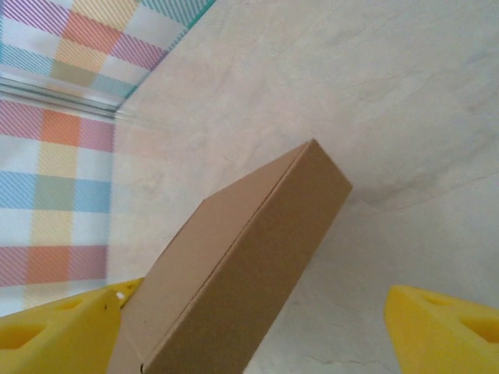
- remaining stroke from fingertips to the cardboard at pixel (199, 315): 2.6 cm
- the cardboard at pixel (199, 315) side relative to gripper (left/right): left
